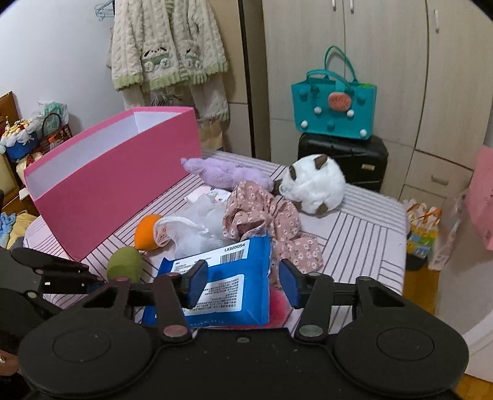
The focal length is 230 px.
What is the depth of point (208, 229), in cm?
22.8
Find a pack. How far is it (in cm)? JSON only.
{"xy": [228, 277], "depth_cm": 17.0}
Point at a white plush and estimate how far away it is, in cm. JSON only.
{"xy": [311, 188], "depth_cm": 26.1}
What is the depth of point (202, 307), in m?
0.16
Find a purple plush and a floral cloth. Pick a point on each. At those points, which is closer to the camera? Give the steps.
Purple plush: pixel (222, 175), depth ≈ 29.0 cm
Floral cloth: pixel (262, 215), depth ≈ 20.0 cm
Depths: 20.0 < 29.0
Answer: floral cloth
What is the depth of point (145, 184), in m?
0.32
